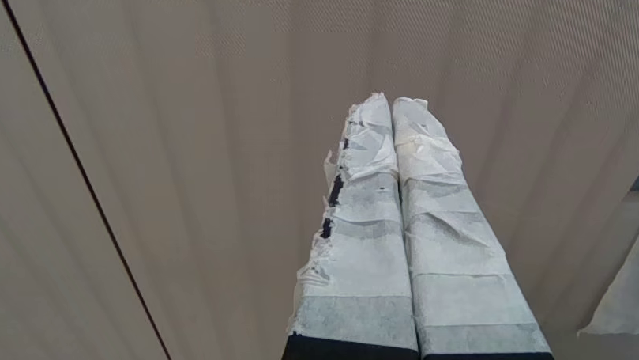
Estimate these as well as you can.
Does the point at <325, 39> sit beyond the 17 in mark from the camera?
no
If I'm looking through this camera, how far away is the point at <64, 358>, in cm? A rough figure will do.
roughly 64 cm
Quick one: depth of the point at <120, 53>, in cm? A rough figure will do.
roughly 30 cm
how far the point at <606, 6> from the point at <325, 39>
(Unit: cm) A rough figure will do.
roughly 16 cm
